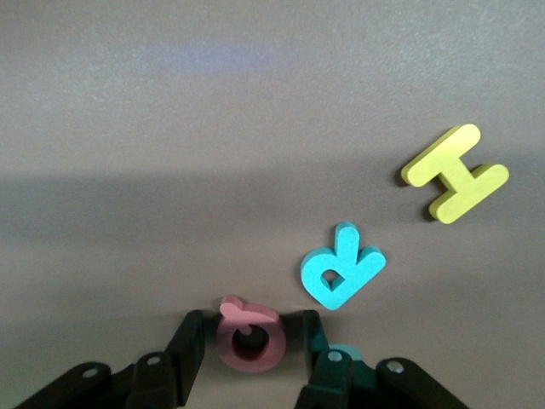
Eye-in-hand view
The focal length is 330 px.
1. Tell me the distance from the camera to the spot at [341, 37]. Answer in meters. Use a full sentence.
Relative to the camera, the spot at [341, 37] sits at a depth of 0.126 metres.
2. Tell me the distance from the camera to the spot at [68, 118]. Answer in meters. Use a full sentence.
Relative to the camera, the spot at [68, 118] sits at a depth of 0.136 metres.
3. Tell me the distance from the camera to the spot at [275, 63]. Answer in meters. Use a full sentence.
Relative to the camera, the spot at [275, 63] sits at a depth of 0.129 metres.
4. Tell me the distance from the camera to the spot at [358, 319]. Answer in meters. Use a full sentence.
Relative to the camera, the spot at [358, 319] sits at a depth of 0.155 metres.
5. Tell me the distance from the camera to the spot at [35, 329]. Answer in meters. Use a full sentence.
Relative to the camera, the spot at [35, 329] sits at a depth of 0.161 metres.
6. Tell me the distance from the camera to the spot at [251, 389]. Answer in meters. Use a full sentence.
Relative to the camera, the spot at [251, 389] sits at a depth of 0.166 metres.
7. For this image, determine the depth of the spot at [223, 92]. Answer in meters. Use a full sentence.
Along the camera's viewing axis, the spot at [223, 92] is 0.132 metres out.
8. Any idea how far the spot at [341, 37] is from the spot at [68, 118]? Answer in meters. Use a full sentence.
distance from the spot at [341, 37] to the spot at [68, 118] is roughly 0.116 metres
